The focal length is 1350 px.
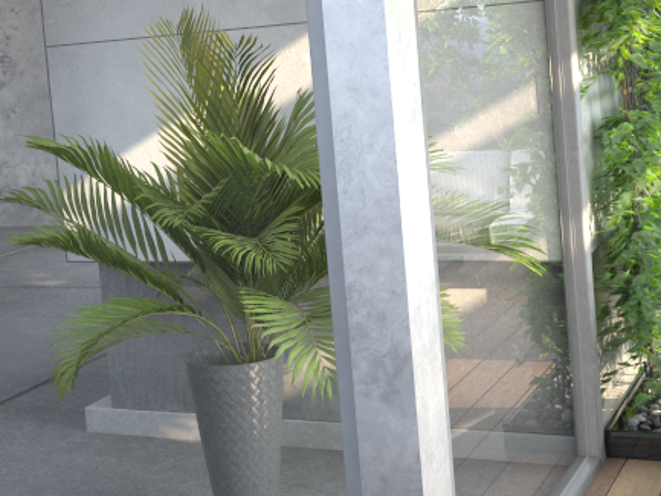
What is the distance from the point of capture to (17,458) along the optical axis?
150 inches

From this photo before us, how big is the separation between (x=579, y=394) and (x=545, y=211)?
2.49 ft

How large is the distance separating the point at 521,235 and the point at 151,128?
1394 millimetres

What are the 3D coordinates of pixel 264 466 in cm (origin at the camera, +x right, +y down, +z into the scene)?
(-17, 55, 350)

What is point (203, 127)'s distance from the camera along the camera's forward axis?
3394mm

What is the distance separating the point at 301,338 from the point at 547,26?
1.84 m

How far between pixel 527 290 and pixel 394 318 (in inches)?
50.5

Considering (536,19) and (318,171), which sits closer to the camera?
(318,171)

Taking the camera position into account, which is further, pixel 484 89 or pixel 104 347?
pixel 484 89

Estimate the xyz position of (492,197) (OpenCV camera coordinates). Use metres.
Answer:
(0.47, -0.15, 4.04)

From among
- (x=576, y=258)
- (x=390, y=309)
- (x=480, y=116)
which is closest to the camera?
(x=390, y=309)

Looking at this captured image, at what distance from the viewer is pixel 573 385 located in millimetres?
4930

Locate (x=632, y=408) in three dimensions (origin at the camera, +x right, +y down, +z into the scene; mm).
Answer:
(1070, 566, 5096)

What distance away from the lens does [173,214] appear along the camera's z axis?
3472 mm

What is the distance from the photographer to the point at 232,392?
3.50 metres

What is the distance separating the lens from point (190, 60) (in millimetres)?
3375

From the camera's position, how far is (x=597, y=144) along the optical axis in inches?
210

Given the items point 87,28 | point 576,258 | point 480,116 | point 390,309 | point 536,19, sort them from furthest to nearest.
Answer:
point 576,258 > point 536,19 > point 480,116 > point 87,28 > point 390,309

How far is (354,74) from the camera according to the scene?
123 inches

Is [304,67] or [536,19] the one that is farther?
[536,19]

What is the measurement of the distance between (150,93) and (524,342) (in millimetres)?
1545

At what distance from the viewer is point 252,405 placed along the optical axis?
3.48m

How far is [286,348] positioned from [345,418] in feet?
0.73
